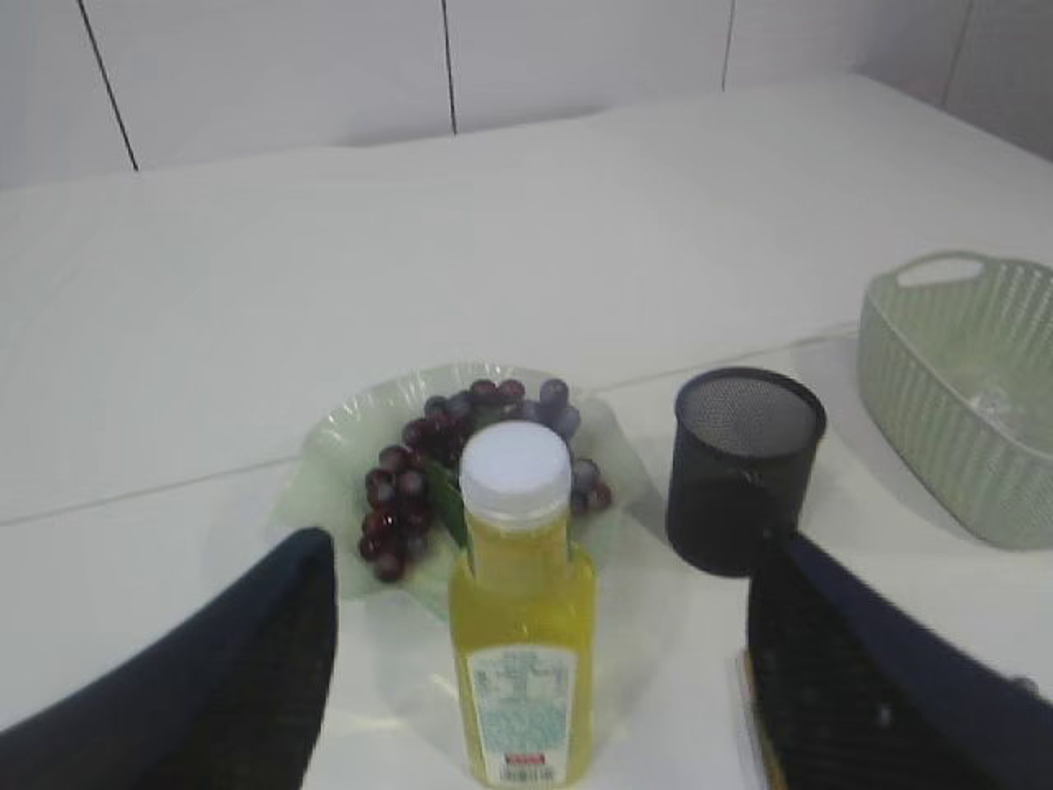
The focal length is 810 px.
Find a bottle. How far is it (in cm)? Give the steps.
Location: (520, 583)
Opposite edges: (449, 604), (593, 604)
Size in pixels = 593 − 449 = 144 px
Real size ≈ 5.6 cm
Depth = focal length × real size / size in pixels = 810 × 5.6 / 144 = 31.5 cm
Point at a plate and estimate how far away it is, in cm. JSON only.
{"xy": [323, 494], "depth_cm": 50.6}
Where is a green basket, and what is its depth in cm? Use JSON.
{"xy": [956, 353], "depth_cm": 63.2}
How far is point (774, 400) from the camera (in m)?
0.49
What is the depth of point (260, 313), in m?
0.74
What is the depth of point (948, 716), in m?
0.07
